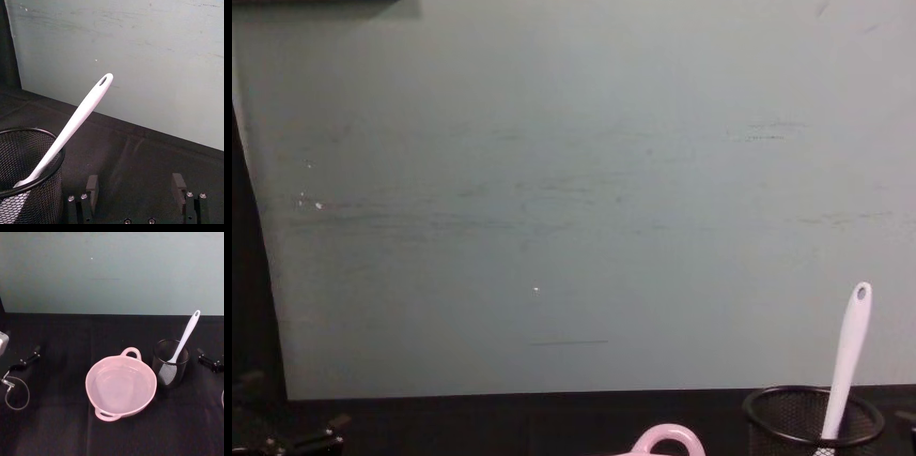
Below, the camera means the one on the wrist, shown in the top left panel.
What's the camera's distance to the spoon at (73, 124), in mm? Estimated at 150 millimetres.
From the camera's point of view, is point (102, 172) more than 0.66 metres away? no
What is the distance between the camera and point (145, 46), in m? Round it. It's 0.64 metres away.
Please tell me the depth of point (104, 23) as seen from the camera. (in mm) That's 658 millimetres.
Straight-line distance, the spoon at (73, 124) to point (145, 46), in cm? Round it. About 56 centimetres apart.
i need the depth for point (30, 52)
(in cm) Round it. Looks like 85 centimetres.
